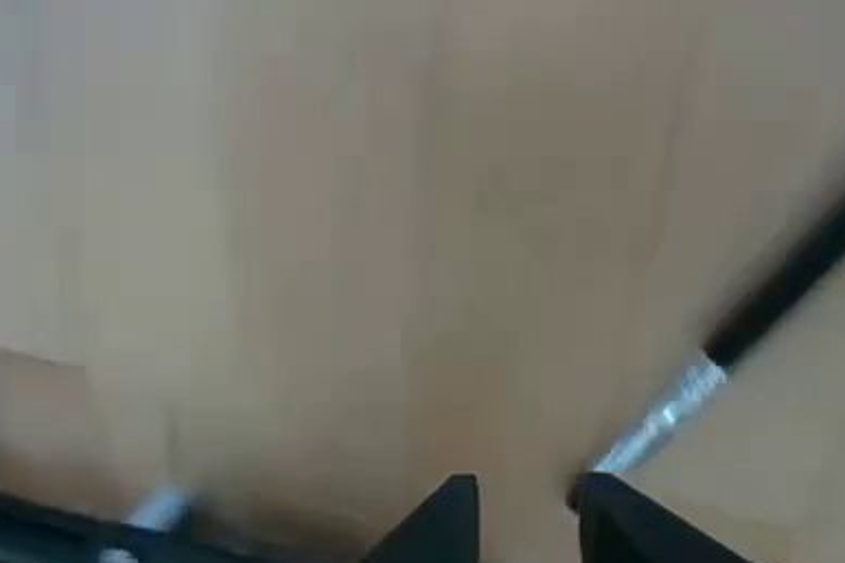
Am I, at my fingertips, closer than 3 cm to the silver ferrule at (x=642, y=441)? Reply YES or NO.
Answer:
NO
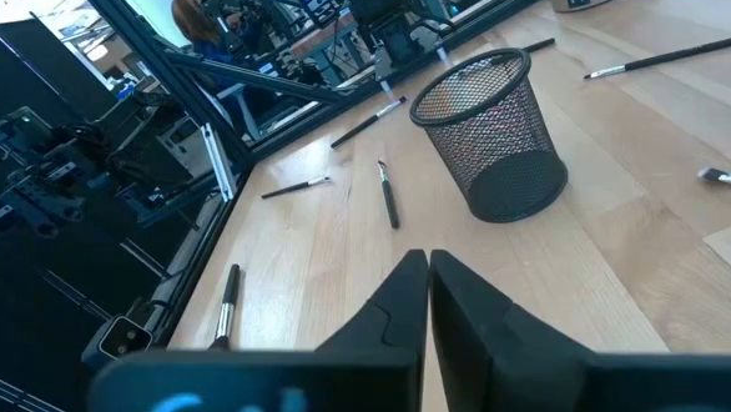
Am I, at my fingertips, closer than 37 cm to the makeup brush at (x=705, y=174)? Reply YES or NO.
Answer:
YES
